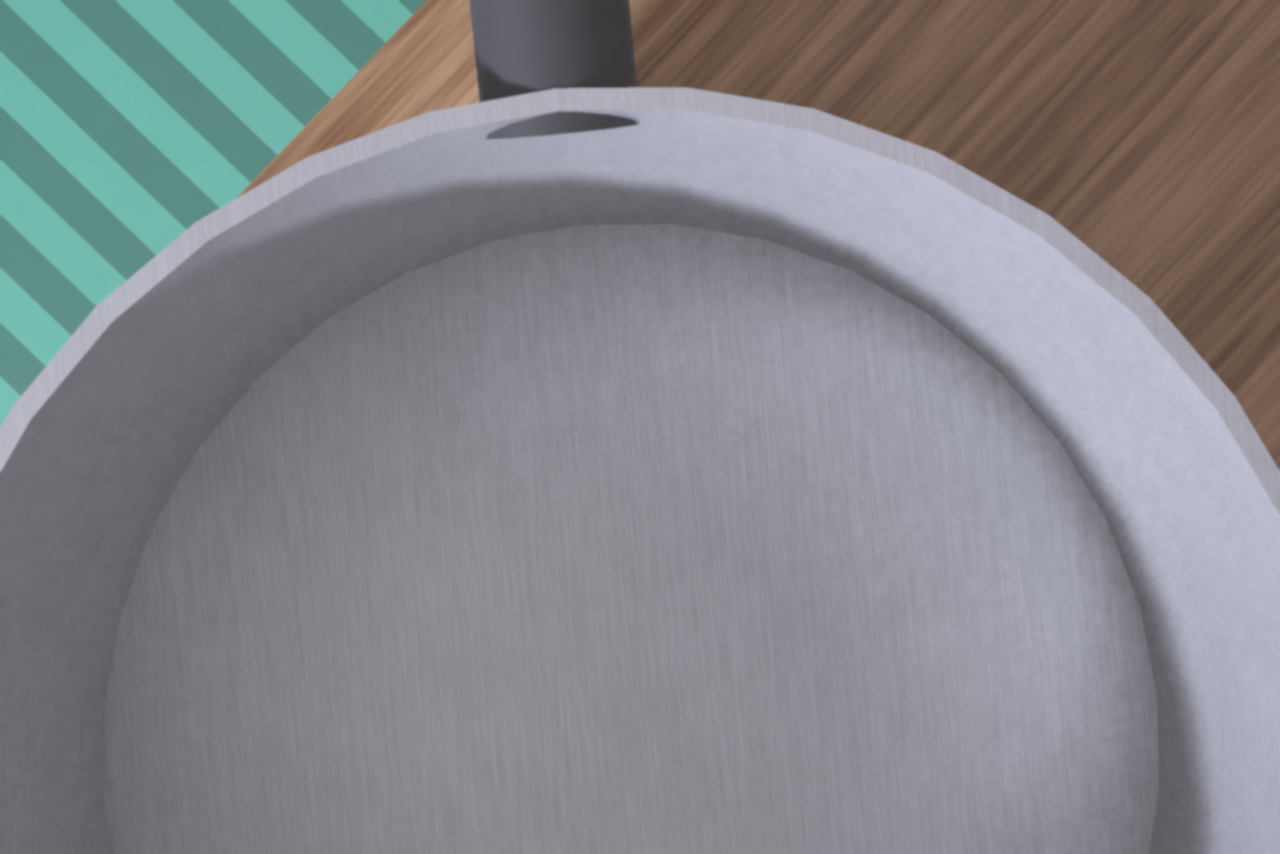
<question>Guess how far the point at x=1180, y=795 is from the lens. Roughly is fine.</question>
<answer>43 cm</answer>
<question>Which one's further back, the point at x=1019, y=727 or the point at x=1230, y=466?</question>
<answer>The point at x=1019, y=727</answer>
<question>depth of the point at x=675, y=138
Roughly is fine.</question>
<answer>36 cm</answer>
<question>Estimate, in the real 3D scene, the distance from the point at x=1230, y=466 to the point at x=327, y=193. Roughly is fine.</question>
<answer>13 cm</answer>
